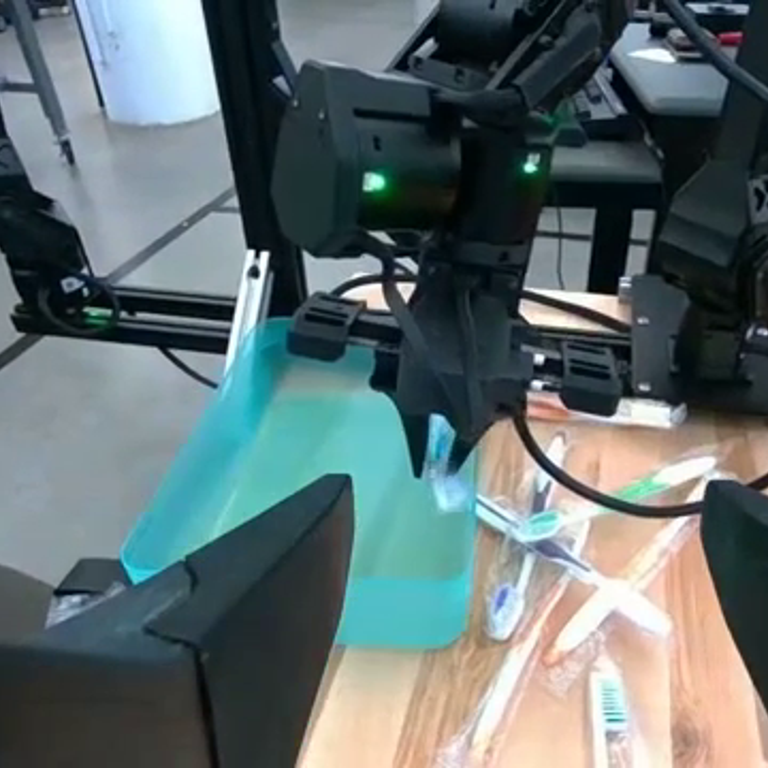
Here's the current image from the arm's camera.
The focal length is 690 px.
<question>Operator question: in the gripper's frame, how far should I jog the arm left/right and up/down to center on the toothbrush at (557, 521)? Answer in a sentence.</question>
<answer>It's 2 inches to the right and 7 inches down in the gripper's frame.</answer>
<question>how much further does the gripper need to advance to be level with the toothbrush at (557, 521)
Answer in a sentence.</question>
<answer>It's 12 inches.</answer>
